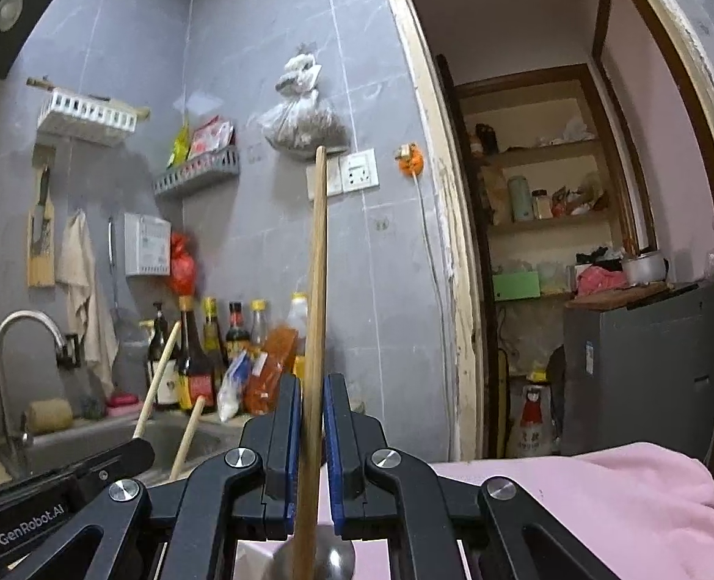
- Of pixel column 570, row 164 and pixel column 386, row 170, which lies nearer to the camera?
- pixel column 386, row 170
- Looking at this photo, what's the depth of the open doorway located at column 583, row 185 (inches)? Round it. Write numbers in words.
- sixty-eight inches
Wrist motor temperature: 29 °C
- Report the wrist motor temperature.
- The wrist motor temperature is 29 °C.
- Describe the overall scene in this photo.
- The photo shows a home kitchen with grey tiled walls, a sink on the left and a cluster of bottles on the counter. Baskets, a hanging bag and a towel are on the walls, and a doorway on the right leads to an area with cluttered shelves. A dark two-jawed gripper is in the foreground, with pink fabric behind it.
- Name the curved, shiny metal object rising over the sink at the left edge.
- A faucet
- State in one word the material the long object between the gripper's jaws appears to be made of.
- Wood
